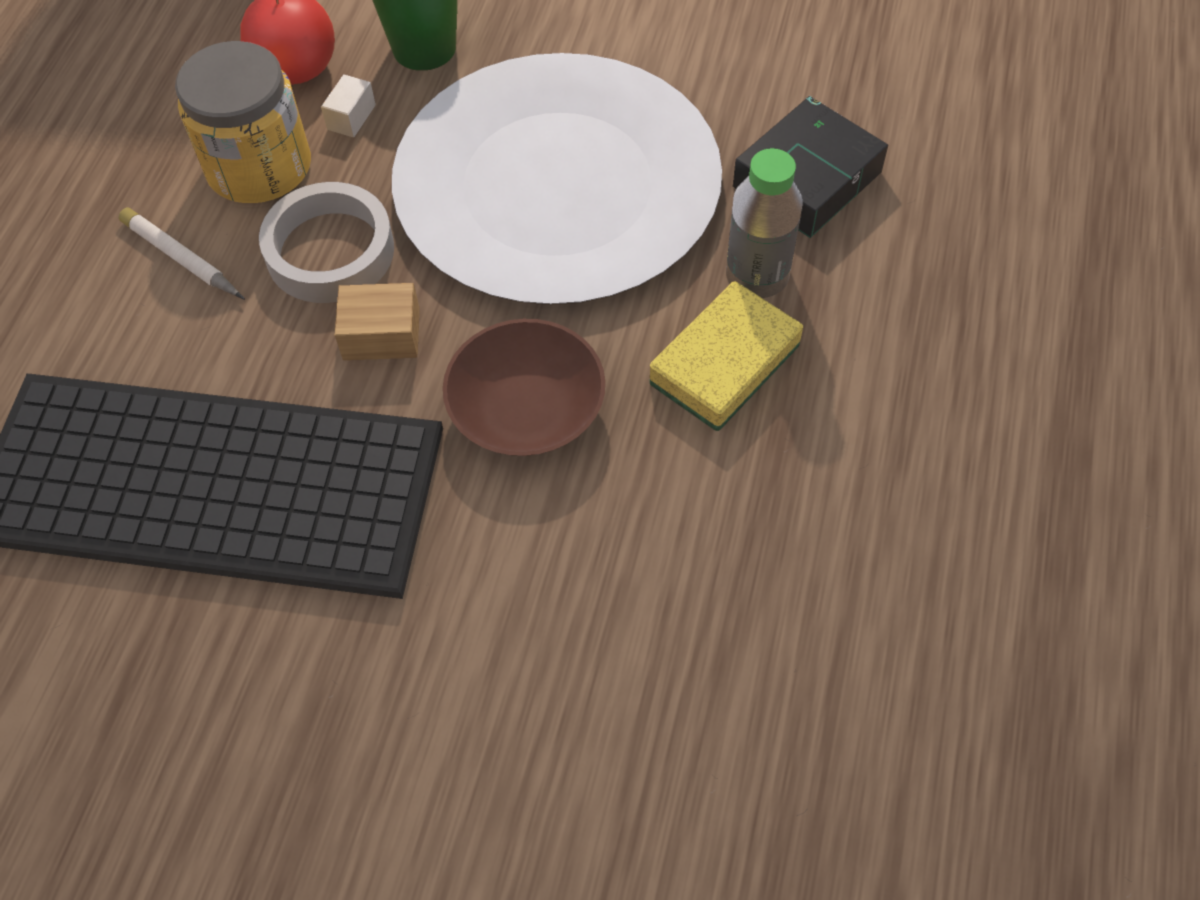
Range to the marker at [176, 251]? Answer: About 38.3 inches
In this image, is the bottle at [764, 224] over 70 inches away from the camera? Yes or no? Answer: No
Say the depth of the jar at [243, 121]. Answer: About 36.8 inches
